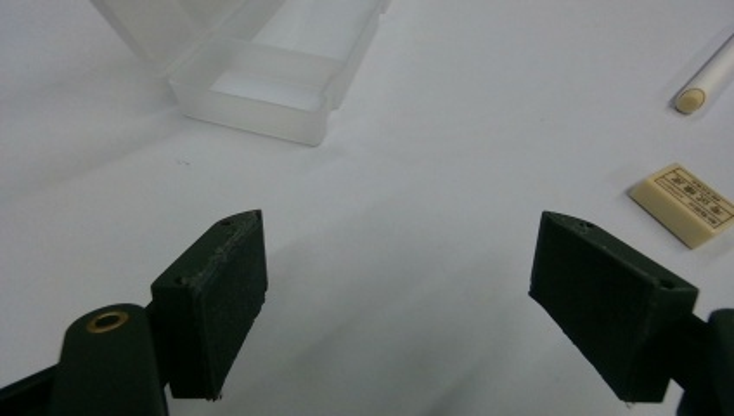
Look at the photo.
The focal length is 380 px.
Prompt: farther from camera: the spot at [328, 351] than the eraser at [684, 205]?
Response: No.

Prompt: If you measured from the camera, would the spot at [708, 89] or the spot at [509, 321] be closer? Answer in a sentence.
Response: Comparing the spot at [708, 89] and the spot at [509, 321], the smaller distance from the camera belongs to the spot at [509, 321].

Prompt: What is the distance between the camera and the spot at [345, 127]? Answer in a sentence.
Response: From the viewpoint of this photo, the spot at [345, 127] is 19 centimeters away.

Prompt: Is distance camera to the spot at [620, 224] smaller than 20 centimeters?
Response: Yes.

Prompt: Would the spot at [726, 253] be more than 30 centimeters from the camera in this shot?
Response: No.

